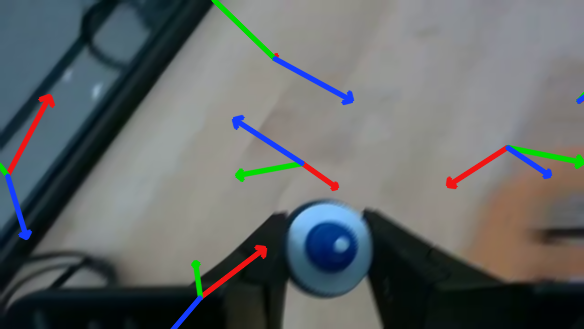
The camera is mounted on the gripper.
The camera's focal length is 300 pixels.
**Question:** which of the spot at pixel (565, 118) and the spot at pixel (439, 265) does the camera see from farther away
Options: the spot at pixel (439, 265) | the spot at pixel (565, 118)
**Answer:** the spot at pixel (565, 118)

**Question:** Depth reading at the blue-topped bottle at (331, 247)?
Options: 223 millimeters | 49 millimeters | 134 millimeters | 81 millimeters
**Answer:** 81 millimeters

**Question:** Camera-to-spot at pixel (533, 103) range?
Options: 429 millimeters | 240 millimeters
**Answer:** 240 millimeters

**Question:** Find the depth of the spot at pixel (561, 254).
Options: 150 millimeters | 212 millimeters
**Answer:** 212 millimeters

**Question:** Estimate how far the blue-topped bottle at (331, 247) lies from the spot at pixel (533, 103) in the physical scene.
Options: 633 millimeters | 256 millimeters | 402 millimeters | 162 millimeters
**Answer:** 256 millimeters

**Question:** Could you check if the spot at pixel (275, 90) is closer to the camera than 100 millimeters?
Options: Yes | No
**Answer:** No

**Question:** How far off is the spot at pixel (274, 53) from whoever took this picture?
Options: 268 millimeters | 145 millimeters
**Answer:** 268 millimeters

